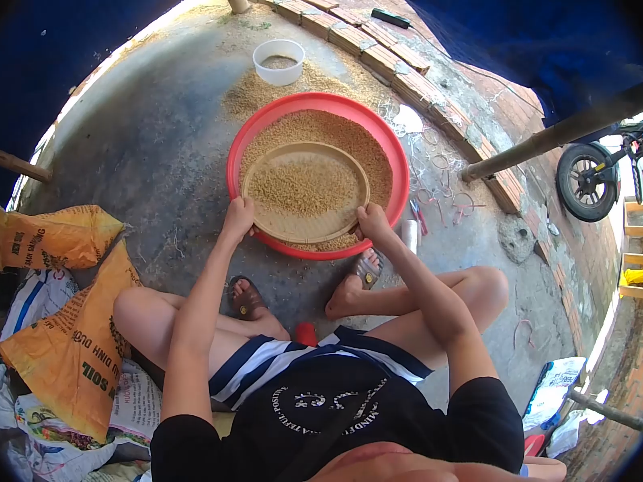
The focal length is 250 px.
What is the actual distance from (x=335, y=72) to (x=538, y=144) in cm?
74.2

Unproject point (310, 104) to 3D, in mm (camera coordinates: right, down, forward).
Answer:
(-30, -400, 647)

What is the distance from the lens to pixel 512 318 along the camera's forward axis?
734 mm

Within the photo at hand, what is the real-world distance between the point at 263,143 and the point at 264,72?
0.34 metres

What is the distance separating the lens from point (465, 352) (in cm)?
28.5

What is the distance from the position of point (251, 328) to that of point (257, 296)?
12.0 centimetres

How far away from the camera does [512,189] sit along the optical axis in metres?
0.71

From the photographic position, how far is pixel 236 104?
0.71m

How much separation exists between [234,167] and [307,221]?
25.3cm

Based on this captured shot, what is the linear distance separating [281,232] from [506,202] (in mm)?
841

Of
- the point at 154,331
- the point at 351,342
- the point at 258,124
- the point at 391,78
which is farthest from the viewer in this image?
the point at 391,78

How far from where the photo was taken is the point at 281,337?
0.59 metres

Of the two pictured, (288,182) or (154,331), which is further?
(288,182)

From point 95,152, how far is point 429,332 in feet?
4.25

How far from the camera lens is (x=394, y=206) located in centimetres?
60.6

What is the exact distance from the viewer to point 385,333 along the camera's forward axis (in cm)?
45.6

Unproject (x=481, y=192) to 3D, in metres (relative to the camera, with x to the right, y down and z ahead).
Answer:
(0.606, -0.182, 0.779)

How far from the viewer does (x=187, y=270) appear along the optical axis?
642mm

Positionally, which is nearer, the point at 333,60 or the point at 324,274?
the point at 324,274

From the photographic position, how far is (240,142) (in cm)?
57.3

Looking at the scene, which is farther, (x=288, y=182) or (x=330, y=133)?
(x=330, y=133)

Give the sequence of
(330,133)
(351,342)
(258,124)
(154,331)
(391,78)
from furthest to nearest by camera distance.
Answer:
(391,78) → (330,133) → (258,124) → (351,342) → (154,331)

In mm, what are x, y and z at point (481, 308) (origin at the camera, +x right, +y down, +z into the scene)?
(288, 121, 363)
